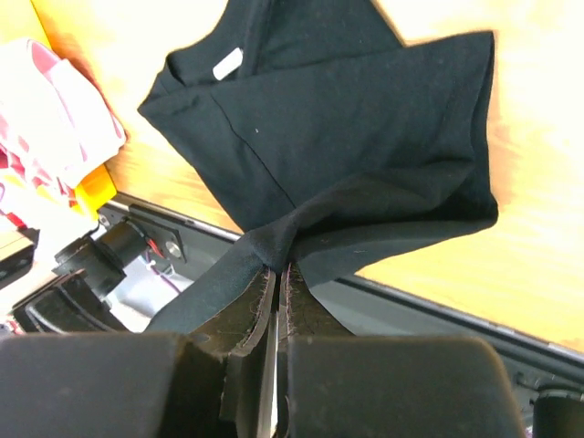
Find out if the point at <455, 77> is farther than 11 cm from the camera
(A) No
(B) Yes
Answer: (B) Yes
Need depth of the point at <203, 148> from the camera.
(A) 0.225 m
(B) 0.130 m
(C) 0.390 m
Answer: (C) 0.390 m
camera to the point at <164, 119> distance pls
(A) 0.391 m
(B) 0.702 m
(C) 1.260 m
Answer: (A) 0.391 m
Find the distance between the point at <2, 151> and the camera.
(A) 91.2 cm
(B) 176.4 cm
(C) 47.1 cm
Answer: (C) 47.1 cm
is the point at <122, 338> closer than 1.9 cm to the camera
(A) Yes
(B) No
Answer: (B) No
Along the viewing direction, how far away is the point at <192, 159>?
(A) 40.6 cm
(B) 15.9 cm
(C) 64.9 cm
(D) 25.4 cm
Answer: (A) 40.6 cm
